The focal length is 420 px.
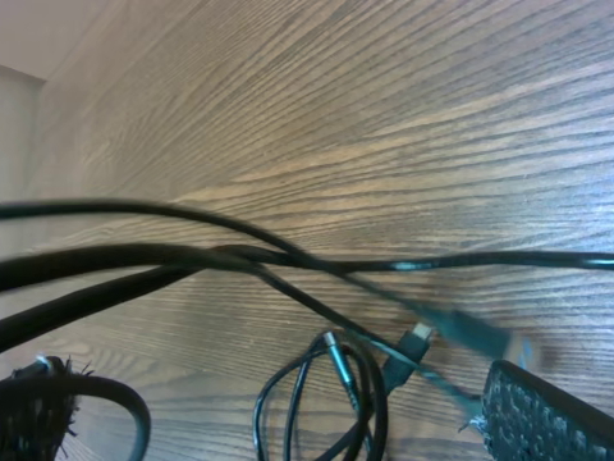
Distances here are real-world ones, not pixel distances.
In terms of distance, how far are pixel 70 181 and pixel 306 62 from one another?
53.8cm

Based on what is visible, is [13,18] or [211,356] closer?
[211,356]

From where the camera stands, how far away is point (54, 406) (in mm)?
83

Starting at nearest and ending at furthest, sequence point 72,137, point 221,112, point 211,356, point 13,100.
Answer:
point 211,356, point 221,112, point 72,137, point 13,100

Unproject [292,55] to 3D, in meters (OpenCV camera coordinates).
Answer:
(-0.012, -0.135, 0.320)

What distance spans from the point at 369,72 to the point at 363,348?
0.562 feet

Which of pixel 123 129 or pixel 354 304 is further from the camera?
pixel 123 129

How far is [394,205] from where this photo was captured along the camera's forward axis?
242 mm

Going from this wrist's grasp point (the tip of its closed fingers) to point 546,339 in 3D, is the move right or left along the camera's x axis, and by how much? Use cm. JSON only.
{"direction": "right", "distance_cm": 10.8}

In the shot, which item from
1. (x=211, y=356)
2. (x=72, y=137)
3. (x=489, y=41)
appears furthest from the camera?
(x=72, y=137)

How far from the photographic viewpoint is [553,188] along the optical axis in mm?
188

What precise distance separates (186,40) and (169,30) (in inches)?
2.04

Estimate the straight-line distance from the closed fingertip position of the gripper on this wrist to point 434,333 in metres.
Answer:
0.142

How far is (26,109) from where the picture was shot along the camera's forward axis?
91.8cm

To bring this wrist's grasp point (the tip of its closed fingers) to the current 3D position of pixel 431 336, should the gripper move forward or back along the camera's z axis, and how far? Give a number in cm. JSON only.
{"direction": "forward", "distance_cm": 12.3}

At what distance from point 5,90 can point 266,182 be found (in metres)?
0.907

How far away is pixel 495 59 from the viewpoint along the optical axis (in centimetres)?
21.2

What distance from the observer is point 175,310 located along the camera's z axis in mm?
390

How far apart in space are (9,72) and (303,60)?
0.928 metres

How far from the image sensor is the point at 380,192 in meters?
0.250

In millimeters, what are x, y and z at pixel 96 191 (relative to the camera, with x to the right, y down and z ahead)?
(-302, -56, 578)

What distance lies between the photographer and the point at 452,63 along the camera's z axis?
228mm

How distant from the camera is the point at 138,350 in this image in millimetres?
434

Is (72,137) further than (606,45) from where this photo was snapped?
Yes

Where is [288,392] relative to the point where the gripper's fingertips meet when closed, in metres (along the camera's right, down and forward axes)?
(-0.007, 0.075, 0.186)

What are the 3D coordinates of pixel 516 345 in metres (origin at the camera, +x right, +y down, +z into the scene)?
(0.093, 0.051, 0.190)

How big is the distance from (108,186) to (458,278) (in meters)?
0.491
